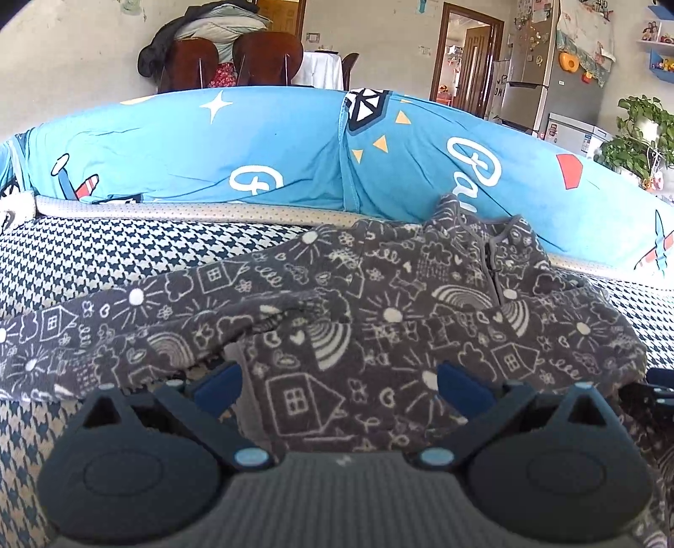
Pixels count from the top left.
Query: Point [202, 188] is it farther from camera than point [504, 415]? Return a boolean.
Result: true
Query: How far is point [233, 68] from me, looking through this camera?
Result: Its depth is about 1.274m.
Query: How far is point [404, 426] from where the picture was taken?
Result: The depth is 0.177m.
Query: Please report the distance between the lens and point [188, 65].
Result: The depth is 1.121m.
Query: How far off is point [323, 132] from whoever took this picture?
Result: Roughly 0.367m from the viewpoint.
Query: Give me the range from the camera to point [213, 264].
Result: About 0.283m from the camera.
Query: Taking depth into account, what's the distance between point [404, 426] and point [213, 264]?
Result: Approximately 0.221m.
